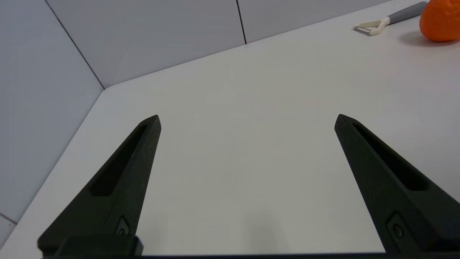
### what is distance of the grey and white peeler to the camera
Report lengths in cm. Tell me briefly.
From the lens, the grey and white peeler is about 50.2 cm away.

